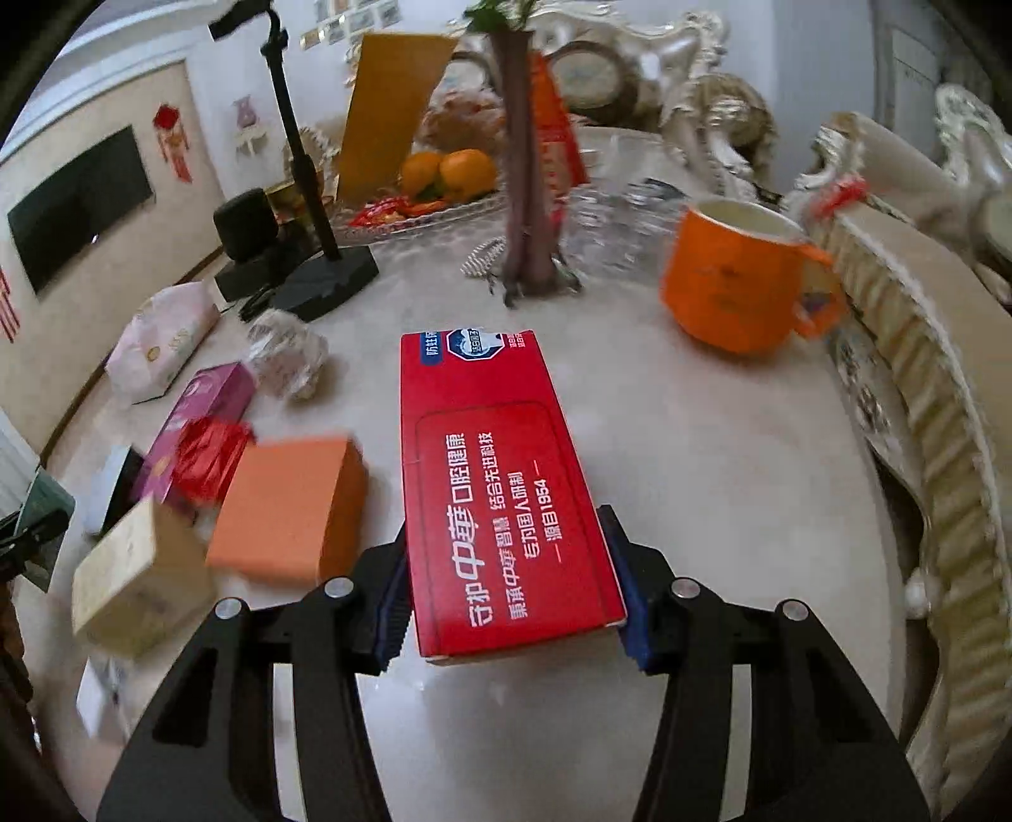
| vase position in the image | (528,170) |
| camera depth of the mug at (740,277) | 167mm |
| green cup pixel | can't see any green cup |
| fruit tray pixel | (438,215) |
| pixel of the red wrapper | (212,451) |
